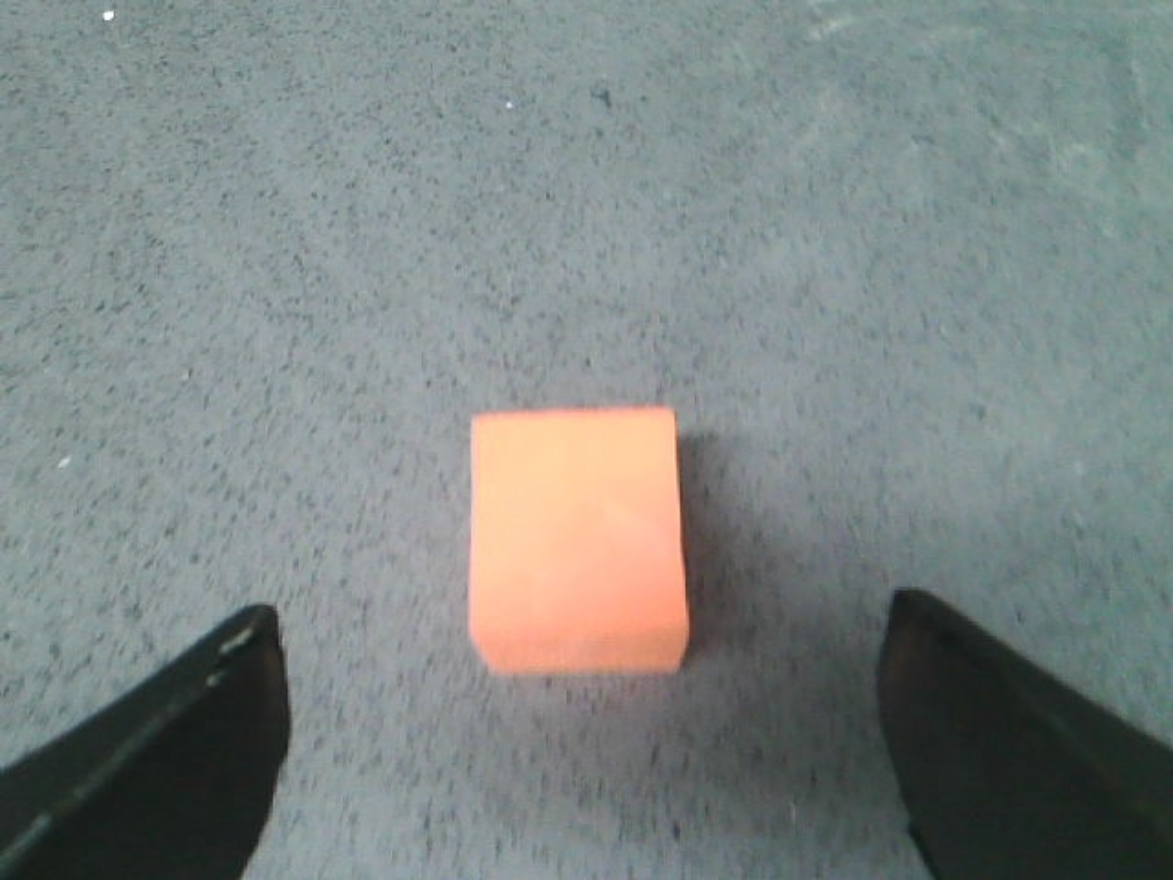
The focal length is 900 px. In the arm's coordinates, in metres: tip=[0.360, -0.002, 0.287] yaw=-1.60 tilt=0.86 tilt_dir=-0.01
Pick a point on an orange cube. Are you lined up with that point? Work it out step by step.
Orange cube: pixel (576, 560)
Spot straight below the gripper: (617, 807)
Error right in the picture ≈ -0.009 m
Error up in the picture ≈ 0.055 m
Picture right, in the arm's axes = (cos(yaw), sin(yaw)) = (cos(-1.60), sin(-1.60)) = (-0.029, -1.000)
Picture up, in the arm's axes = (-sin(yaw), cos(yaw)) = (1.000, -0.029)
Move = error right * picture right + error up * picture up = -0.009 * (-0.029, -1.000) + 0.055 * (1.000, -0.029) = (0.055, 0.007) m
New position = tip + move = (0.360, -0.002) + (0.055, 0.007) = (0.415, 0.005) m
Distance to move = sqrt(0.055^2 + 0.007^2) = 0.055 m
Lined up (within 0.02 m)? 0.055 >= 0.02, so no
